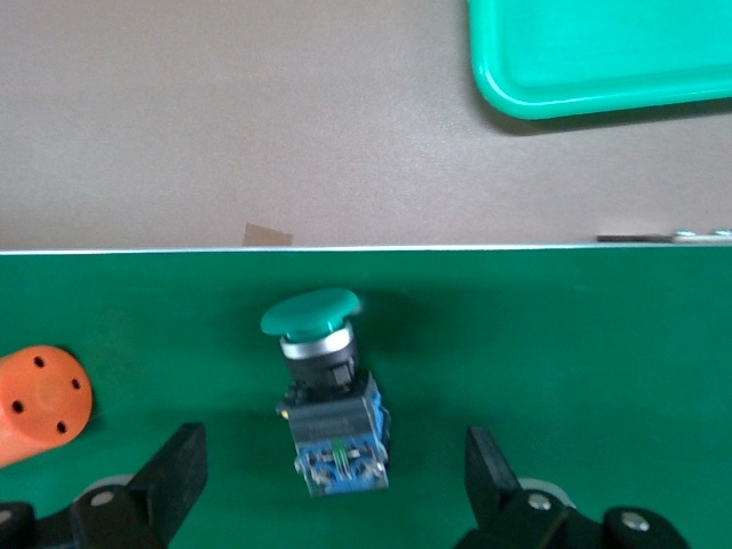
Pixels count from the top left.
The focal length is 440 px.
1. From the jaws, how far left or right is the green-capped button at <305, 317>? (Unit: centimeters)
1.4 centimeters to the left
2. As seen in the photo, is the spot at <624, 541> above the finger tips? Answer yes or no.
No
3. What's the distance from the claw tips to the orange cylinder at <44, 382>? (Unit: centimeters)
13.3 centimeters
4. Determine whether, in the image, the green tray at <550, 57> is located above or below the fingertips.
Above
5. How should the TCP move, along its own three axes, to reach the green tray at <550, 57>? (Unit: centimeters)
10.9 centimeters to the right; 16.7 centimeters up; 8.9 centimeters forward
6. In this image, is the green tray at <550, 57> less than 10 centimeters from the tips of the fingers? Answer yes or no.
No
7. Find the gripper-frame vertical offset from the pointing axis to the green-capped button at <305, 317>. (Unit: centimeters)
4.2 centimeters up
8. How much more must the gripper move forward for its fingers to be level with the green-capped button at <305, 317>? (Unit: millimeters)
14 millimeters
